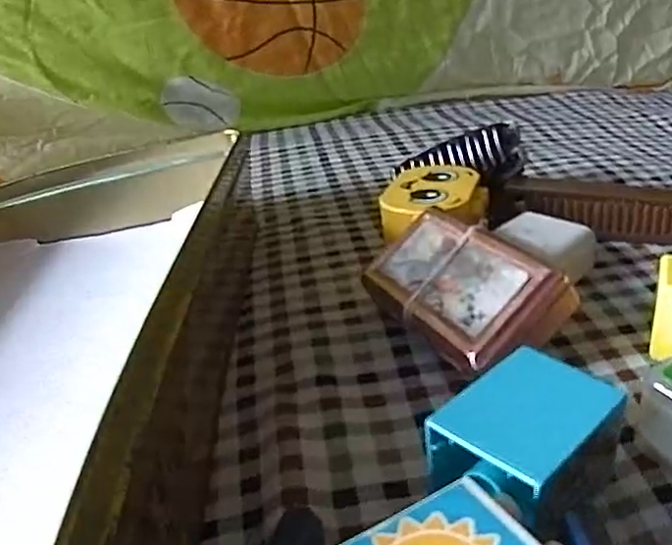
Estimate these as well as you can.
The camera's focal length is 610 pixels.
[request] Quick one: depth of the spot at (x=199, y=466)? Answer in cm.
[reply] 15.5 centimetres
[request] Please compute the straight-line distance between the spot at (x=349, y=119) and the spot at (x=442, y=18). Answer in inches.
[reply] 4.7 inches
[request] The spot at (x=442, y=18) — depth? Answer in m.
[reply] 0.480 metres
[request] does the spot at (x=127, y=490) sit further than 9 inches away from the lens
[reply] no
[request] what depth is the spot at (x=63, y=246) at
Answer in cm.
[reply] 33.0 centimetres
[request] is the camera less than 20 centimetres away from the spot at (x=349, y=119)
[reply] no
